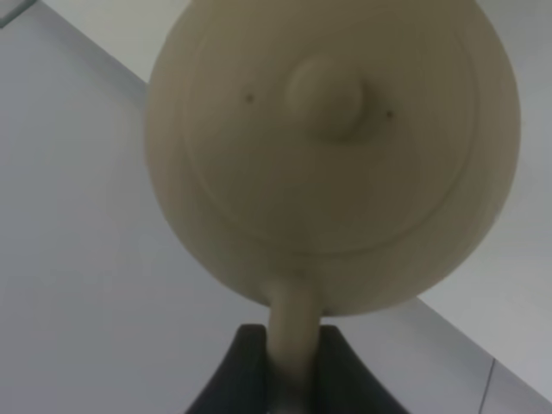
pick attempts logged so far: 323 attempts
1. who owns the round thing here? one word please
unknown
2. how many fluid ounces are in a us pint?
there are 16 us fluid ounces in a us pint.
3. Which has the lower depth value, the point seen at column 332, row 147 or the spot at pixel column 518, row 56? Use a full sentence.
Between the point seen at column 332, row 147 and the spot at pixel column 518, row 56, the lens is nearest to the point seen at column 332, row 147.
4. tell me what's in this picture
a close-up of a rounded beige object with a raised knob in the middle and a narrow part pointing down to a dark gripper, with plain pale grey and white surfaces behind it.
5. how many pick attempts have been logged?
323 pick attempts have been logged so far.
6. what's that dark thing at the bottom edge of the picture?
it looks like the dark fingers of the robot's gripper.
